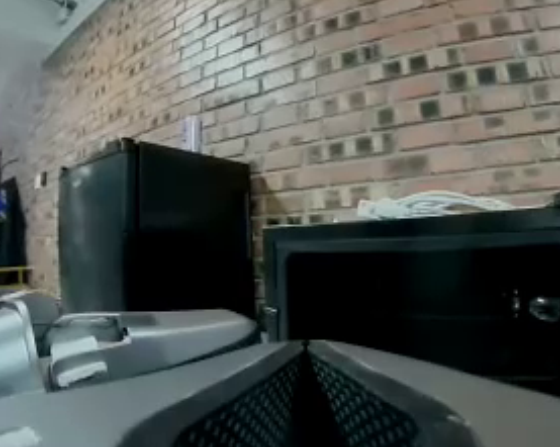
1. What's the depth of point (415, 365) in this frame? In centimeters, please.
roughly 9.0 cm
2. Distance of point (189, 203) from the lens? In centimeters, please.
roughly 68.7 cm
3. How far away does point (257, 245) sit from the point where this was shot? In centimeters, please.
roughly 88.3 cm
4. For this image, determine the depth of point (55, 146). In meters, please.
roughly 1.824 m
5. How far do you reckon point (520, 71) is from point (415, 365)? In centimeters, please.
roughly 73.4 cm
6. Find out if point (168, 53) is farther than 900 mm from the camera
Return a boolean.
true
